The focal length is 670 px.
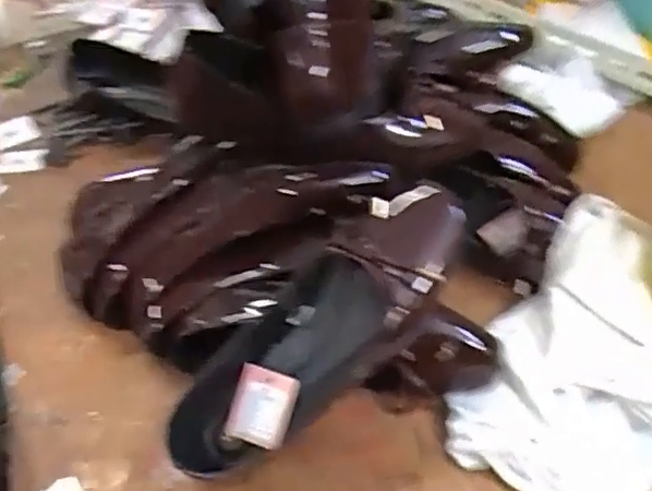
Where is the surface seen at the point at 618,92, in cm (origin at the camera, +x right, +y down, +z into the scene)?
(31.9, -16.7, 71.7)

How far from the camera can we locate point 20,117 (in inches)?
32.48

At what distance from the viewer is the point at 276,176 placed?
1.776 feet

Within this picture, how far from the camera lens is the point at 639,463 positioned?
1.487ft

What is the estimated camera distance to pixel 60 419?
0.525m

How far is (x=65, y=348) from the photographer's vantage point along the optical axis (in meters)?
0.574

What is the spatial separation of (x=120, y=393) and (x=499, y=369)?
0.290 m

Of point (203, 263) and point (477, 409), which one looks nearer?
point (477, 409)

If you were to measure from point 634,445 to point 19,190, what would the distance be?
2.125 ft

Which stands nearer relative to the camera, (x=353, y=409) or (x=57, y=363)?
(x=353, y=409)

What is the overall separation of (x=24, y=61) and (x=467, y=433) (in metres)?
0.763

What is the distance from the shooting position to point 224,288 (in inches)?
20.63

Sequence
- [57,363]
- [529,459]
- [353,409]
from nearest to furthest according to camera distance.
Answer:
[529,459] → [353,409] → [57,363]

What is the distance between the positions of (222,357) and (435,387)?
15.8 centimetres

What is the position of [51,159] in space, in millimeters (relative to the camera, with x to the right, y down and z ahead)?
(-312, -98, 778)

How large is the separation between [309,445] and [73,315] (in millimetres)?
240

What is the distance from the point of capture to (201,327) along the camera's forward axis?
499 mm

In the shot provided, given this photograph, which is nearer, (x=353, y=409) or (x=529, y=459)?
(x=529, y=459)

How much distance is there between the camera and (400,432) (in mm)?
485

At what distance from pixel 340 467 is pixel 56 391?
239 mm

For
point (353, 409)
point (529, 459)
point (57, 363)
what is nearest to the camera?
point (529, 459)

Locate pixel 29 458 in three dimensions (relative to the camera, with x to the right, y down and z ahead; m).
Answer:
(-0.221, 0.159, 0.515)

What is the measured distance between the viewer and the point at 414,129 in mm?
530
